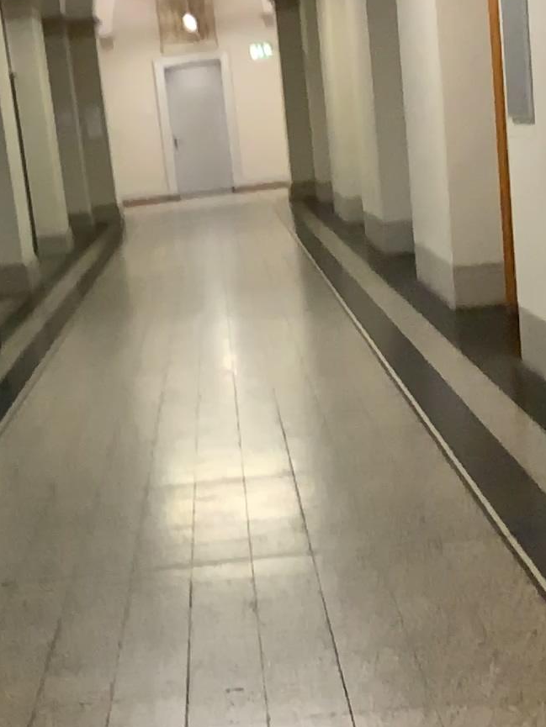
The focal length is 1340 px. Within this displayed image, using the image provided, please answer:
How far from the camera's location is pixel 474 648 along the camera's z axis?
3.56 m

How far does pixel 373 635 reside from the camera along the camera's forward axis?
146 inches

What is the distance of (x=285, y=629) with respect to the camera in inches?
150

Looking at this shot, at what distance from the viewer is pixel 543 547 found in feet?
14.0

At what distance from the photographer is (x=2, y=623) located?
13.3ft
